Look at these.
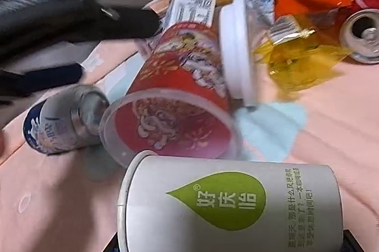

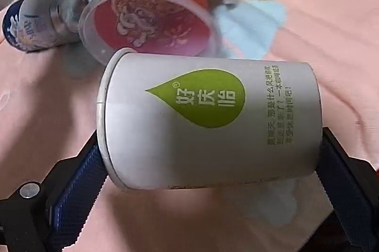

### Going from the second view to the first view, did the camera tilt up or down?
up

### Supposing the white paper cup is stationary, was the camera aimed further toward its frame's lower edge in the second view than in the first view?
yes

